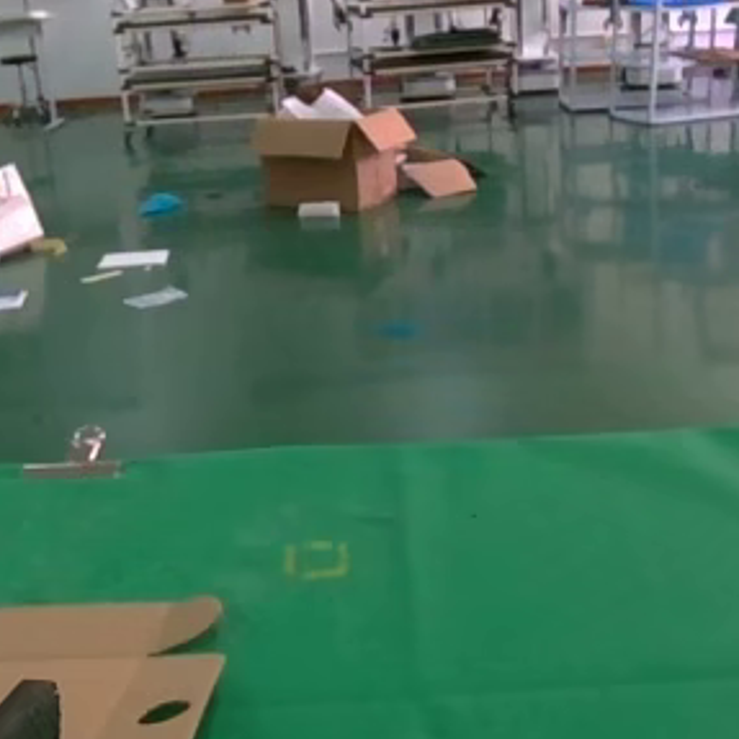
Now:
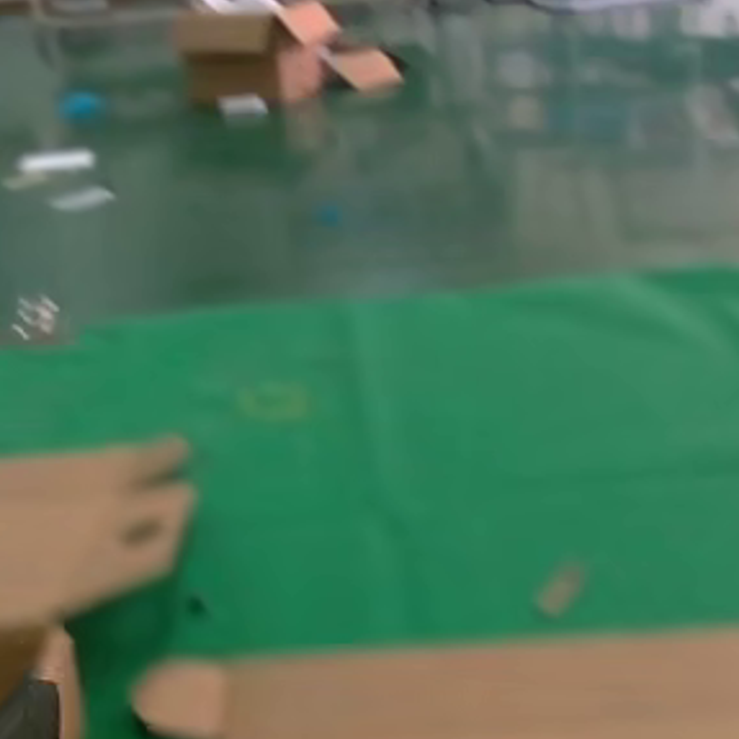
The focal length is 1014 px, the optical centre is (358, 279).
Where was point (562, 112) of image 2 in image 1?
[640, 225]
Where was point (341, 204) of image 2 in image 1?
[411, 313]
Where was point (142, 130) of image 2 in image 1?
[220, 230]
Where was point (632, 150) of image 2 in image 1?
[710, 268]
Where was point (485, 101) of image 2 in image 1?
[562, 212]
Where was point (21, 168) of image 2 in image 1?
[100, 264]
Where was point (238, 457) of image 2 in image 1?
[274, 621]
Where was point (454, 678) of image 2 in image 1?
out of view
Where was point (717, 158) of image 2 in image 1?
out of view
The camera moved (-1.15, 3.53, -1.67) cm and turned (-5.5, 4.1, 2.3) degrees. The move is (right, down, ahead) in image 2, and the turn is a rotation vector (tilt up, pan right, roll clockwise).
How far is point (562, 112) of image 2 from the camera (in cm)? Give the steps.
Match in image 1: (640, 225)
Lens distortion: small
Without the rotation = (640, 225) rotated by (5.5, -4.1, -2.3) degrees = (561, 119)
Parallax in y = 119 − 112 = 7 px, too small to triangulate
Estimated depth ≈ 430.5 cm
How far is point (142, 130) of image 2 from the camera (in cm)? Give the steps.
Match in image 1: (220, 230)
Lens distortion: small
Without the rotation = (220, 230) rotated by (5.5, -4.1, -2.3) degrees = (140, 138)
Parallax in y = 138 − 130 = 8 px, too small to triangulate
Estimated depth ≈ 434.2 cm
